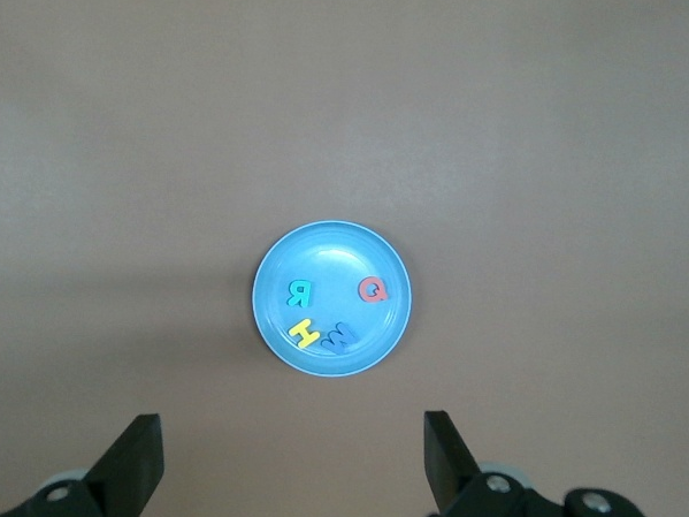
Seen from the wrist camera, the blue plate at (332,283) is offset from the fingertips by 2.7 cm to the right.
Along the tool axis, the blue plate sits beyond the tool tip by 40.7 cm.
